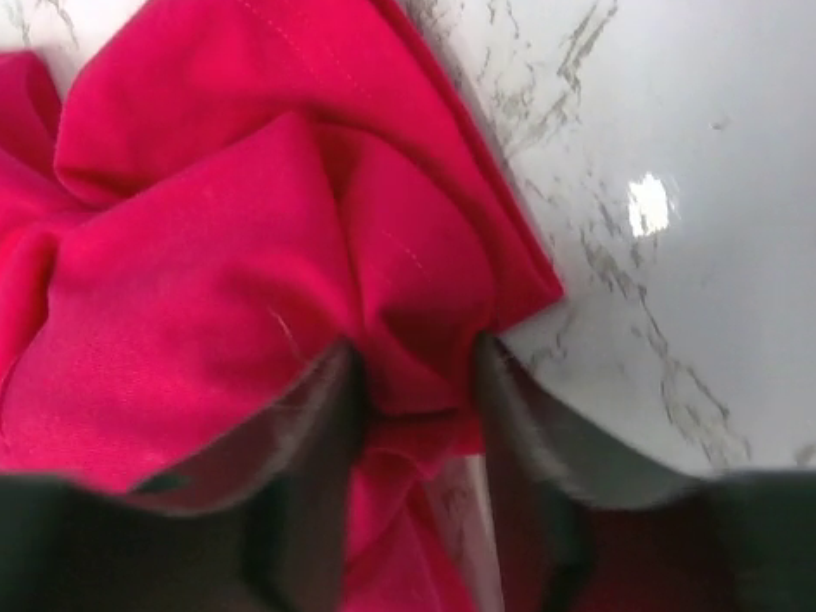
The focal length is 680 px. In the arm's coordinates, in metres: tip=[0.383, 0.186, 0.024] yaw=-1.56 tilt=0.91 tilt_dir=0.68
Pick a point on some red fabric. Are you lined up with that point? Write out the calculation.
Red fabric: at (263, 180)
Going straight down, the gripper lands at: (418, 350)
Error right in the picture ≈ -0.032 m
Error up in the picture ≈ 0.037 m
Picture right, in the arm's axes = (cos(yaw), sin(yaw)) = (cos(-1.56), sin(-1.56)) = (0.011, -1.000)
Picture up, in the arm's axes = (-sin(yaw), cos(yaw)) = (1.000, 0.011)
Move = error right × picture right + error up × picture up = -0.032 × (0.011, -1.000) + 0.037 × (1.000, 0.011) = (0.037, 0.032) m
Goal = tip + move = (0.383, 0.186) + (0.037, 0.032) = (0.420, 0.218) m
Distance to move = √(0.037² + 0.032²) = 0.049 m
Lined up (within 0.02 m)? 0.049 ≥ 0.02, so no
